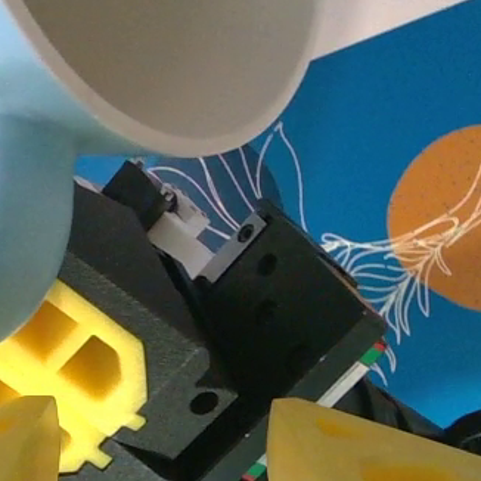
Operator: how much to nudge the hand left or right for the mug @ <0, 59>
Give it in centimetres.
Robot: 2.0cm left
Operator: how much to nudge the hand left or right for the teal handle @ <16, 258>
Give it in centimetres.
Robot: 2.0cm left
